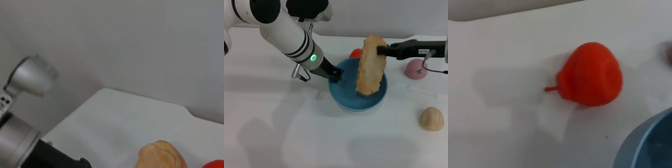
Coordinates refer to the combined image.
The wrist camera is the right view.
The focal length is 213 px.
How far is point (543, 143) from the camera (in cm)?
26.7
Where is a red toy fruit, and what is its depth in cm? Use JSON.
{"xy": [591, 74], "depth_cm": 25.1}
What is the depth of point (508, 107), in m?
0.274
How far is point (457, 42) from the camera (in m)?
0.296
